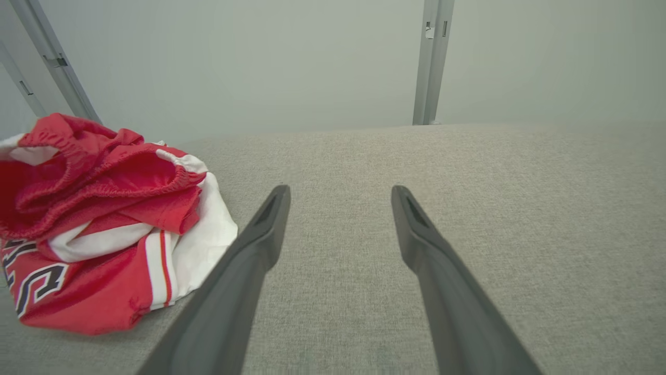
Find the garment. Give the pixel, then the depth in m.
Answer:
[99, 224], 0.193 m

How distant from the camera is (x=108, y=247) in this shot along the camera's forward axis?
19.0 centimetres

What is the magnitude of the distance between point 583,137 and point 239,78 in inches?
29.22

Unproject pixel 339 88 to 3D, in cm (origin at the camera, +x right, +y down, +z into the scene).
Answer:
(1.5, -24.8, 69.9)

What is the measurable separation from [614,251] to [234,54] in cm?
77.8

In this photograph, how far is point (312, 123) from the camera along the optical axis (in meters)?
0.76

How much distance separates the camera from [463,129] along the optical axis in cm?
41.0

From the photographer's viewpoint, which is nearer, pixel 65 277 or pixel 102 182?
pixel 65 277

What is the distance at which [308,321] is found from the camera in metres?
0.18

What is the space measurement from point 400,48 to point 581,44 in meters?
0.47

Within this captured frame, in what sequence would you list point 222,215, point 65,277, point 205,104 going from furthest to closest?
point 205,104, point 222,215, point 65,277

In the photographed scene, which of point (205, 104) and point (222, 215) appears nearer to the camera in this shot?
point (222, 215)

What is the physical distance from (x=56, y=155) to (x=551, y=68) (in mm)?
955

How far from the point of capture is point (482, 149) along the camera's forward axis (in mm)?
340

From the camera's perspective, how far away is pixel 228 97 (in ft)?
2.37

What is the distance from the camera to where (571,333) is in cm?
15.5

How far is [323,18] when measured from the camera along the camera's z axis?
0.61 m

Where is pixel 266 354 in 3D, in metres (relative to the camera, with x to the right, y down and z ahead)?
(-0.045, 0.116, 0.162)
